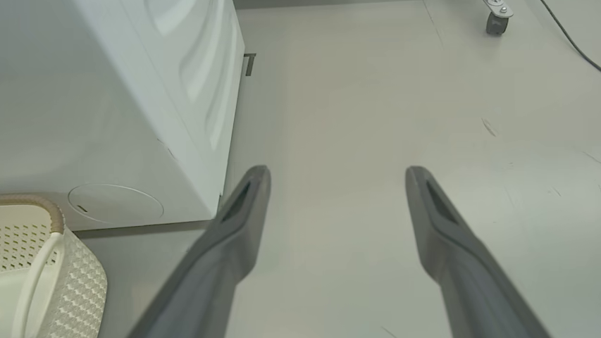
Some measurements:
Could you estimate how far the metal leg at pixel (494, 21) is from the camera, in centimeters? Around 75.6 cm.
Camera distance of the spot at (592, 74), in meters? Around 0.672 m.
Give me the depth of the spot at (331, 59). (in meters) Around 0.793 m.
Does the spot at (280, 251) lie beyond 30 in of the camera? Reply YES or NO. NO.
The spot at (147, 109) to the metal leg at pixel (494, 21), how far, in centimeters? Around 77.2 cm.
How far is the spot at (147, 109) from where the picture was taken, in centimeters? Around 34.2 cm.
